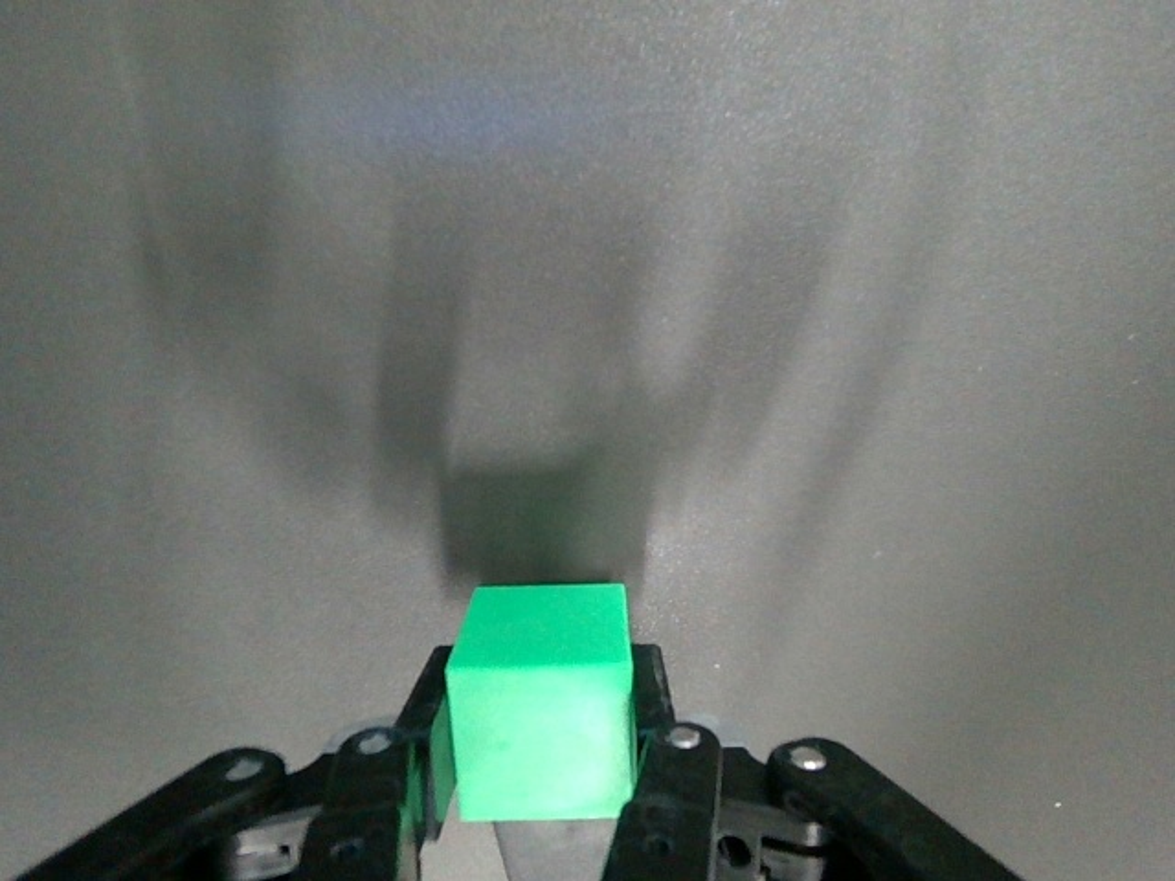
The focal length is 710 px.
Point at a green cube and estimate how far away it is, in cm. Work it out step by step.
Position in the image: (542, 698)
Edge pixels: (535, 586), (545, 821)
Size in pixels = √((545 − 535)² + (821 − 586)²) = 235 px
Physical size ≈ 4.9 cm
Distance = focal length × physical size ÷ size in pixels = 710 × 4.9 ÷ 235 = 14.8 cm
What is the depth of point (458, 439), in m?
0.164
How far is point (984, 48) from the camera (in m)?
0.136
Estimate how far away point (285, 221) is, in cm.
14.5
